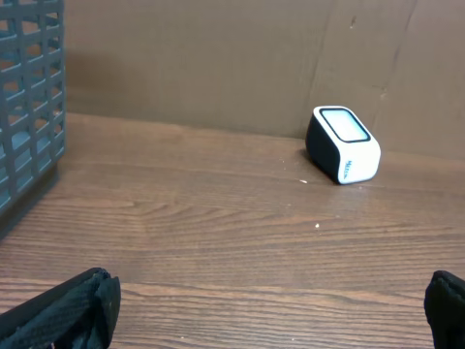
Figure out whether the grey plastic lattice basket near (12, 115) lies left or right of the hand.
left

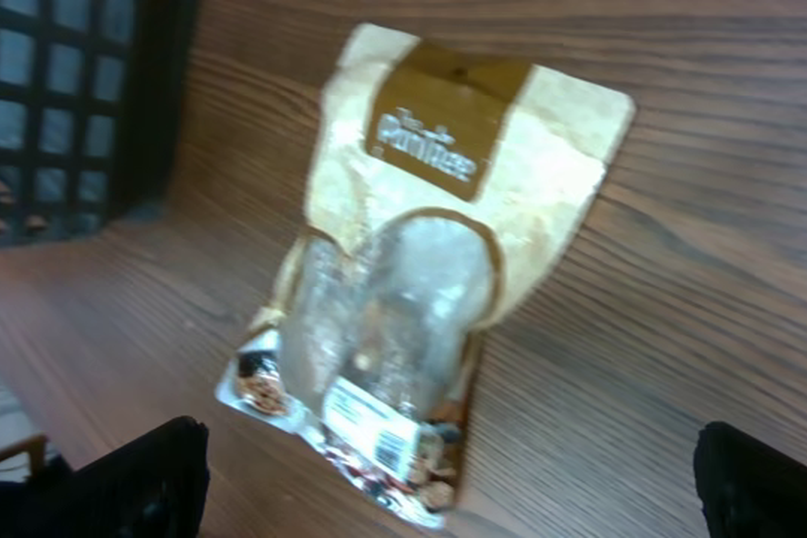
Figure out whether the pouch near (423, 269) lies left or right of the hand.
left

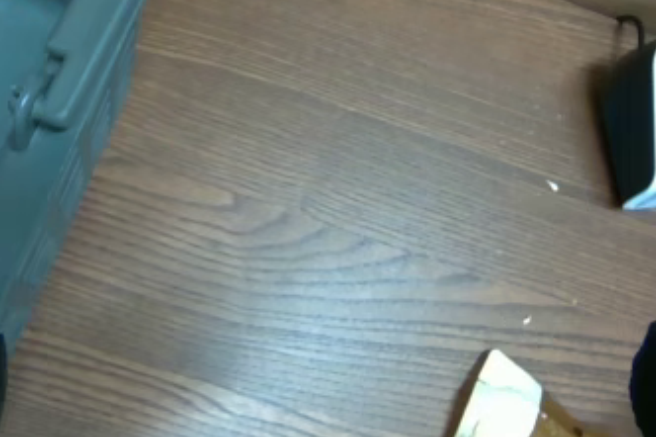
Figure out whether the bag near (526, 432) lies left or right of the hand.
right

